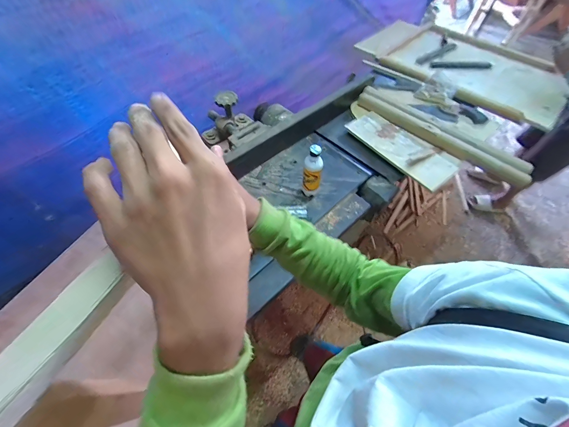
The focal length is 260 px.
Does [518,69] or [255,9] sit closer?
[255,9]

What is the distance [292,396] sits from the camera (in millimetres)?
1275

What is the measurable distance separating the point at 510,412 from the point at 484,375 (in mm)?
32

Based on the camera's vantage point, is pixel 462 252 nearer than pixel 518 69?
No

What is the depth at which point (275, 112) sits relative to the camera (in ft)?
3.542

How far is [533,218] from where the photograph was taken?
183.1 centimetres

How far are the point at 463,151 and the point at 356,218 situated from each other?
474 millimetres

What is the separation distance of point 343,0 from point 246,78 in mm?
755

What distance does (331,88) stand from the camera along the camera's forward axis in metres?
1.445

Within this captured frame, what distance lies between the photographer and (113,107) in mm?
768

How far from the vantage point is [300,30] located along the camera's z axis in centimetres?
129.4

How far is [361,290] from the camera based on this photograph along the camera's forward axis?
1.241ft

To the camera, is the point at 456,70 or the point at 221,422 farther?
the point at 456,70

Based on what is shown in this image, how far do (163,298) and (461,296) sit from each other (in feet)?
0.807

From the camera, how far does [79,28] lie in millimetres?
656

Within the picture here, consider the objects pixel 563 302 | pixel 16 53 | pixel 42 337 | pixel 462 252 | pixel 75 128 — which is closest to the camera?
pixel 42 337

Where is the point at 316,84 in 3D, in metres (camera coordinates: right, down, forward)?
(0.174, -0.700, 1.429)

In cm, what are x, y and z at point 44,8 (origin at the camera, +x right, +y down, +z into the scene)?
(-54.6, -46.7, 59.7)

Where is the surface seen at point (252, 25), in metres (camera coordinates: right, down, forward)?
(-0.128, -0.752, 1.052)

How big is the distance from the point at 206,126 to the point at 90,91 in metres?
0.355

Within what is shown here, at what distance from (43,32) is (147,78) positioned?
0.784 feet

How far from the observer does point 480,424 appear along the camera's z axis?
0.485 feet

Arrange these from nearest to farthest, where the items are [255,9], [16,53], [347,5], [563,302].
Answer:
[563,302], [16,53], [255,9], [347,5]
